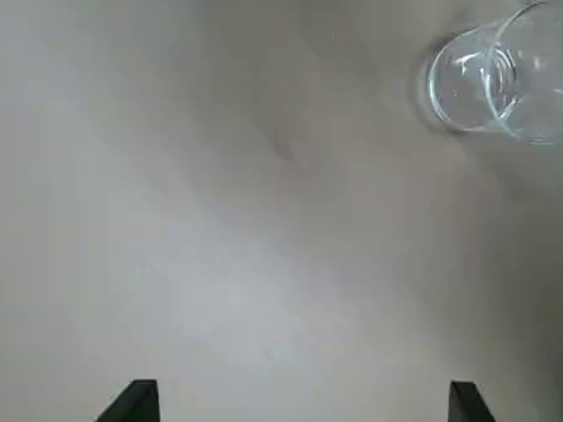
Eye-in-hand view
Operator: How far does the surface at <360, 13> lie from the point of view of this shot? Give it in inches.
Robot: 16.2 in.
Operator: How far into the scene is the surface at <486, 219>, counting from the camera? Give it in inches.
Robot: 17.9 in.
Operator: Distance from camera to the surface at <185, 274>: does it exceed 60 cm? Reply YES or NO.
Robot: NO.
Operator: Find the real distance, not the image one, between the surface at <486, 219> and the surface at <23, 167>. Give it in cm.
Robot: 40.5 cm.
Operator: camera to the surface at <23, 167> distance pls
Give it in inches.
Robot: 16.3 in.
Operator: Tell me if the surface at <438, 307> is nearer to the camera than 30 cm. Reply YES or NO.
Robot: NO.
